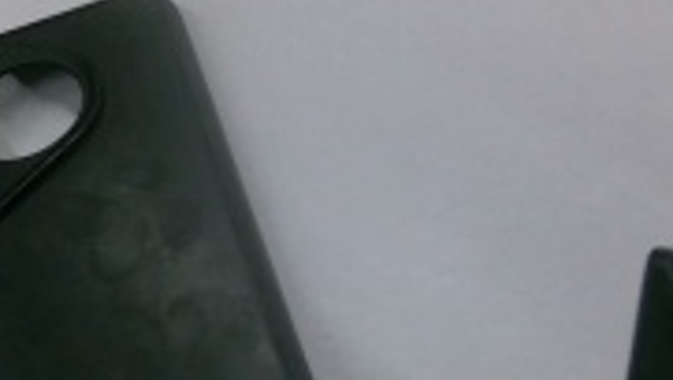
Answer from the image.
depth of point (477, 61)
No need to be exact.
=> Roughly 20 cm
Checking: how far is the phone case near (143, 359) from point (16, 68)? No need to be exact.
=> Roughly 9 cm
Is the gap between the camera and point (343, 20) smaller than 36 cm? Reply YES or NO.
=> YES
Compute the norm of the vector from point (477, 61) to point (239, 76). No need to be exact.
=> Roughly 6 cm
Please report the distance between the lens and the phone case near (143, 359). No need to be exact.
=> Roughly 15 cm
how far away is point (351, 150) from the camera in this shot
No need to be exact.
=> Roughly 18 cm
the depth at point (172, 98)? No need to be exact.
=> Roughly 18 cm
